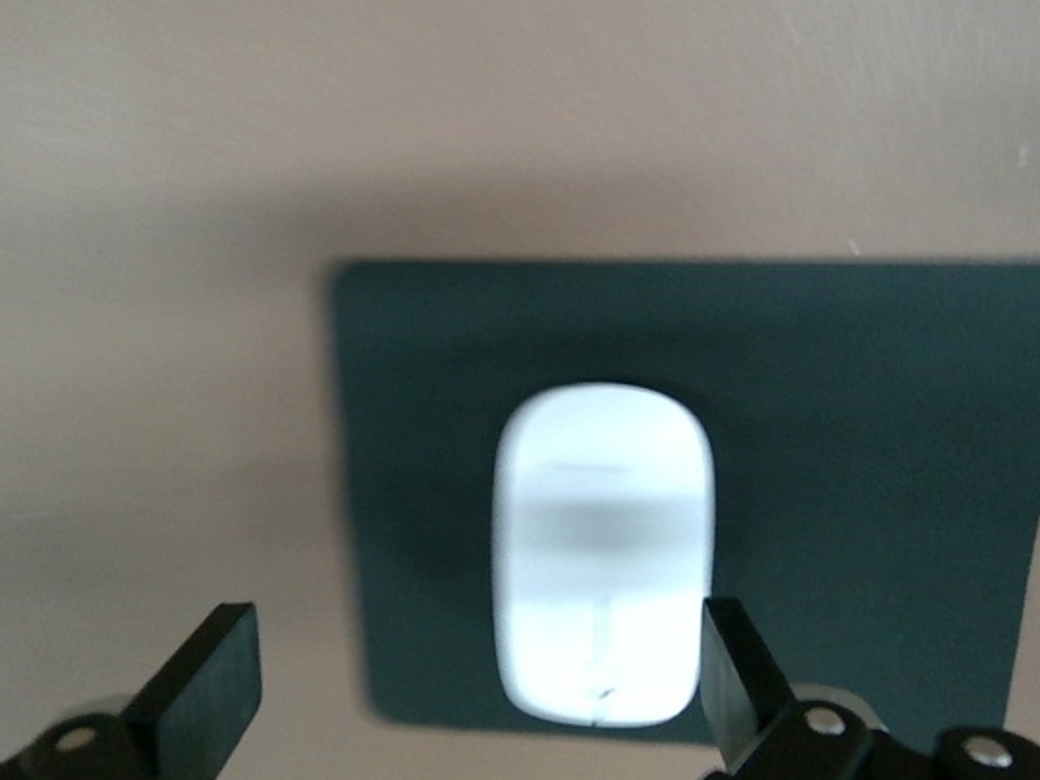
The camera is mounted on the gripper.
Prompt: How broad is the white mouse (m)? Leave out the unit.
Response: 0.061

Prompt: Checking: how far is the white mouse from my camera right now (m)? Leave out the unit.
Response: 0.202

